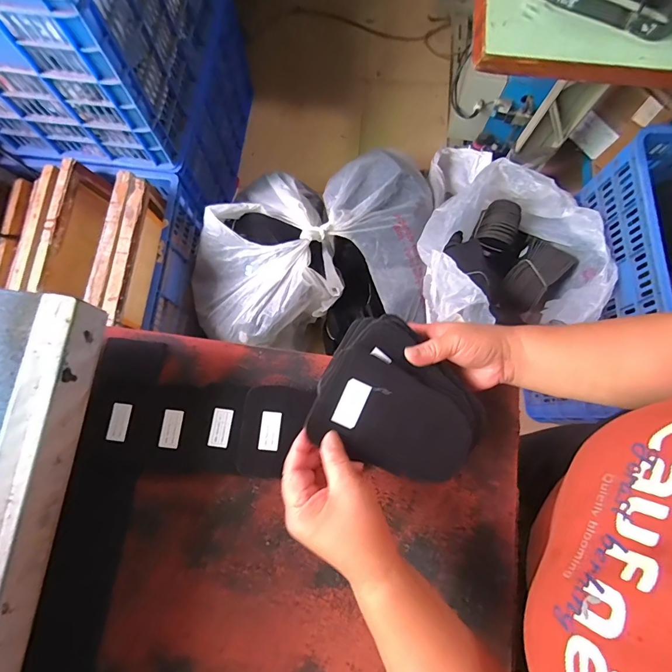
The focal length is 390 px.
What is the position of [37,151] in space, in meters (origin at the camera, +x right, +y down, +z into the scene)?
(-0.714, -0.442, 0.925)

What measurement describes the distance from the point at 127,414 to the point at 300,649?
30.9cm

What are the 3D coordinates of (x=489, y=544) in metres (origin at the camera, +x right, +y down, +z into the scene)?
(0.165, 0.225, 0.416)

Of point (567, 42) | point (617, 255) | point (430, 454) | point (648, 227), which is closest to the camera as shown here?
point (430, 454)

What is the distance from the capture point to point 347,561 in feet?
0.995

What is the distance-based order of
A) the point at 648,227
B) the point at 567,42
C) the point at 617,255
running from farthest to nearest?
1. the point at 617,255
2. the point at 648,227
3. the point at 567,42

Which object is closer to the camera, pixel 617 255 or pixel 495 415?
pixel 495 415

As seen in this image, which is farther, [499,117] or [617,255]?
[499,117]

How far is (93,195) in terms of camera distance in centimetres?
92.9

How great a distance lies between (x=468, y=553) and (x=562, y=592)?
17.6 centimetres

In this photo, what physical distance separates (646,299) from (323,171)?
3.683ft

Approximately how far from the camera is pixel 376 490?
429mm

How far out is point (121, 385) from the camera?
44.1 centimetres

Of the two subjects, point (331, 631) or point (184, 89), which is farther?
point (184, 89)

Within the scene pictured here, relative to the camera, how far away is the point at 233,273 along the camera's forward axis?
99.7 cm

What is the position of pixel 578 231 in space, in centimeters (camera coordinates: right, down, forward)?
(56.2, -24.2, 89.5)

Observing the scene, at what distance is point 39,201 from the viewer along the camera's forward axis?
853mm

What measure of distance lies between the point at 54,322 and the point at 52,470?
0.127 metres

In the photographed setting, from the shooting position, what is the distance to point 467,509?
422 mm

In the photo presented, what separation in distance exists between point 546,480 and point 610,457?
12.69 inches

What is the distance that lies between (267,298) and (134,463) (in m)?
0.586

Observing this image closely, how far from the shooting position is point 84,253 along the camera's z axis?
0.903 m

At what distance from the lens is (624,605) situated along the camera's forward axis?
214mm
